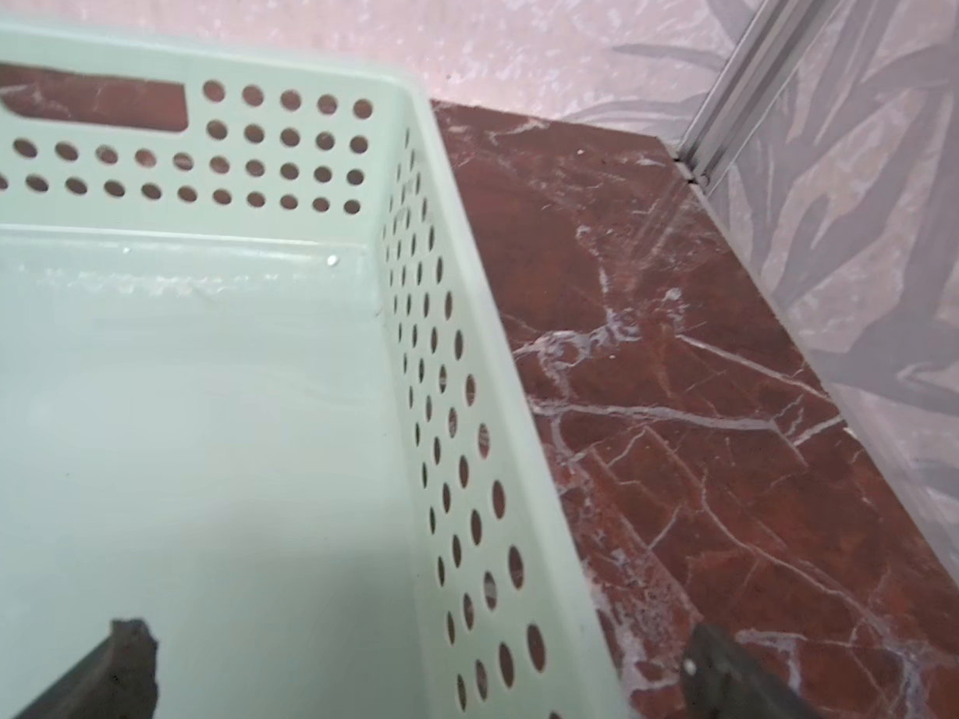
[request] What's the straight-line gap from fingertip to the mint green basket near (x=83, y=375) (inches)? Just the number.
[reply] 6.3
